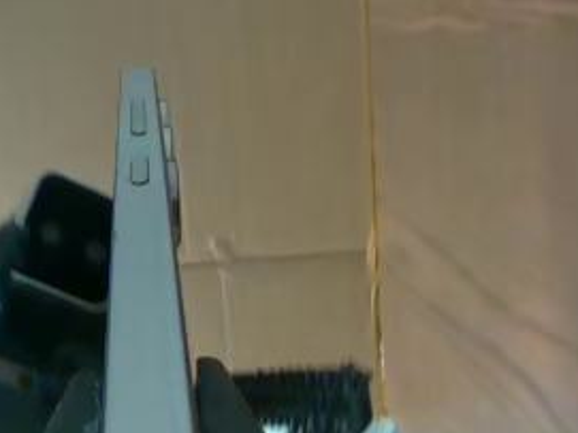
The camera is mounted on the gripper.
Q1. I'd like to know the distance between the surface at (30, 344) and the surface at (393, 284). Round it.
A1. 63cm

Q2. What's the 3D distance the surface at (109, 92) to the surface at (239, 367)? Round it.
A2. 37cm

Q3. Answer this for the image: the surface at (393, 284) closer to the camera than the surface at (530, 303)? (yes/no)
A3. no

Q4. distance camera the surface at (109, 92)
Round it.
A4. 76cm

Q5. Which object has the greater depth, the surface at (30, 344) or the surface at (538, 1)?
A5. the surface at (538, 1)

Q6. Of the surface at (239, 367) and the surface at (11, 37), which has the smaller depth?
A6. the surface at (11, 37)

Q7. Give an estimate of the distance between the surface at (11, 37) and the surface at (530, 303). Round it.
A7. 58cm

